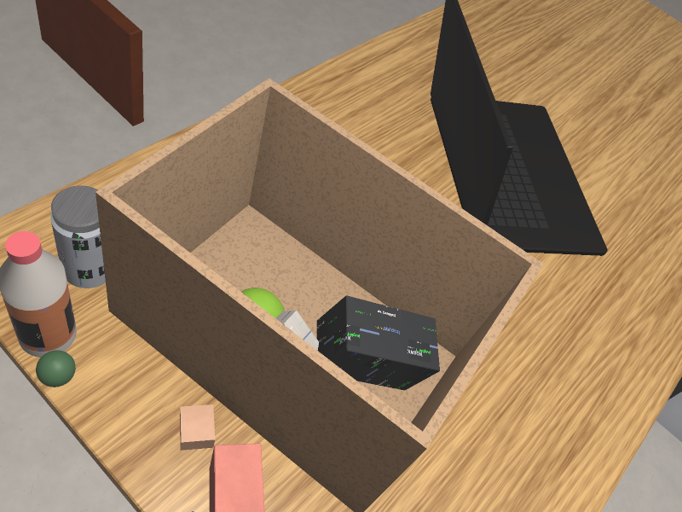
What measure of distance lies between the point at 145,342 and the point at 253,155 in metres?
0.270

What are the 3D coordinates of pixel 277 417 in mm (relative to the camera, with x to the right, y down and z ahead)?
(-67, 170, 663)

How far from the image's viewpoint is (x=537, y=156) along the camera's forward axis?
3.656 ft

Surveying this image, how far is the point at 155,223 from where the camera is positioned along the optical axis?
0.707 meters

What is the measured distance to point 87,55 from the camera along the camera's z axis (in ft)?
6.731

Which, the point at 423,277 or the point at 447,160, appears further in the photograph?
the point at 447,160

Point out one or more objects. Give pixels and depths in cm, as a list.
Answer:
- jar [78, 235]: 69.1 cm
- laptop [483, 148]: 87.3 cm
- ball [55, 369]: 67.2 cm
- block [197, 427]: 68.4 cm

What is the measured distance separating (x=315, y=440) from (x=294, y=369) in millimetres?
108

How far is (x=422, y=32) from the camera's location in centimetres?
127.9

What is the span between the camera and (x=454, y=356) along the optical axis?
841 millimetres

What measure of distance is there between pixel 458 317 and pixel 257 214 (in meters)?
0.319

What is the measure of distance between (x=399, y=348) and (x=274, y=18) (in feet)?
7.325

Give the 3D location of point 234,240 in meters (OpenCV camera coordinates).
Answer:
(-0.146, -0.022, 0.868)

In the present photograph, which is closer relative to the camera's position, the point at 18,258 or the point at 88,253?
the point at 18,258

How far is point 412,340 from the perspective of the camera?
0.725m

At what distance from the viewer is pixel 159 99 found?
219.6 centimetres

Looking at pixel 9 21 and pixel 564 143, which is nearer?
pixel 564 143

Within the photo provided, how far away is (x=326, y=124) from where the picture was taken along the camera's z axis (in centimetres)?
72.4
